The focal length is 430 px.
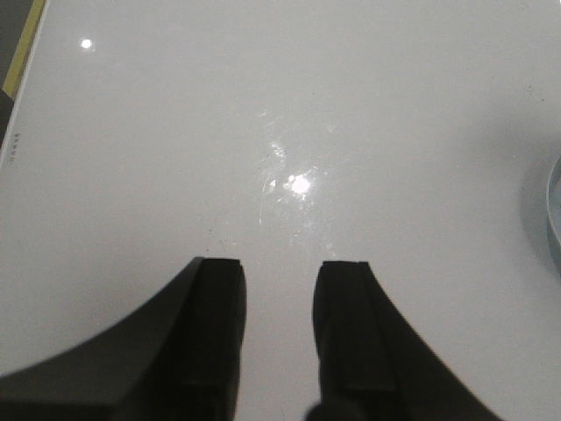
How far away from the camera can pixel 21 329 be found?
407mm

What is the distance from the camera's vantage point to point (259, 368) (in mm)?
355

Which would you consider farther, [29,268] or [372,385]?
[29,268]

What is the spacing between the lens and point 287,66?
510mm

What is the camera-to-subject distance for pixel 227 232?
1.373ft

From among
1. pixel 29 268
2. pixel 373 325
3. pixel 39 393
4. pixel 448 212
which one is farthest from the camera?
pixel 29 268

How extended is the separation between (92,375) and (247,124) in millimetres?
424

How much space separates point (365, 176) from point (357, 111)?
8.1 cm

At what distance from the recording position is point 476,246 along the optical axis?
1.229 feet

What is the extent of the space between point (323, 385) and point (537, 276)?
335 mm

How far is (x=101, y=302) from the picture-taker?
16.02 inches

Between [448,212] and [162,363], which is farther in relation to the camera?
[448,212]

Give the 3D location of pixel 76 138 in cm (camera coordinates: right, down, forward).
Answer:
(-24.1, -6.2, 51.1)

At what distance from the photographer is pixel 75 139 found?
51.0 cm

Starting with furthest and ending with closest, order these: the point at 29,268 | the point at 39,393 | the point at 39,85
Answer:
1. the point at 39,85
2. the point at 29,268
3. the point at 39,393

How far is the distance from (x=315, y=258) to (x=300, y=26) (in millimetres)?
304

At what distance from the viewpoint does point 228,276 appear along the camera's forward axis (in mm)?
109

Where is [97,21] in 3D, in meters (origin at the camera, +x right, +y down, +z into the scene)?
(-0.257, -0.237, 0.607)

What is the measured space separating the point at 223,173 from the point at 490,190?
26.0 centimetres

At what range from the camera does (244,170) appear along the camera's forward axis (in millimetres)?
450

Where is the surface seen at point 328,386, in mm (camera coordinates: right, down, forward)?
(9, 38, 83)

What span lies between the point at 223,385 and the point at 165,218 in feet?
1.248

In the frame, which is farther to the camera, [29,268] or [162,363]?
[29,268]
